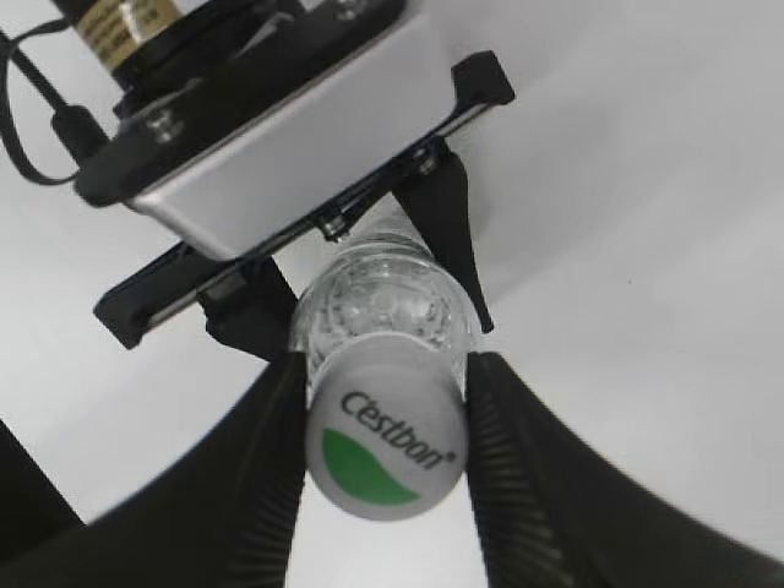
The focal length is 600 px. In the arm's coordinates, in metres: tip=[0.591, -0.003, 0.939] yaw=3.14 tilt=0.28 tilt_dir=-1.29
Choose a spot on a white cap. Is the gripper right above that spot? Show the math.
White cap: pixel (386, 447)
Where the gripper would land: (389, 397)
Offset right in the picture ~ 0.001 m
Offset up in the picture ~ -0.003 m
Picture right, in the arm's axes = (cos(yaw), sin(yaw)) = (cos(3.14), sin(3.14)) = (-1.000, 0.002)
Picture up, in the arm's axes = (-sin(yaw), cos(yaw)) = (-0.002, -1.000)
Move = offset right * picture right + offset up * picture up = 0.001 * (-1.000, 0.002) + (-0.003) * (-0.002, -1.000) = (-0.001, 0.003) m
Goal = tip + move = (0.591, -0.003) + (-0.001, 0.003) = (0.590, 0.000) m
Distance to move = sqrt((-0.001)**2 + 0.003**2) = 0.003 m
Lined up (within 0.02 m)? 0.003 < 0.02, so yes
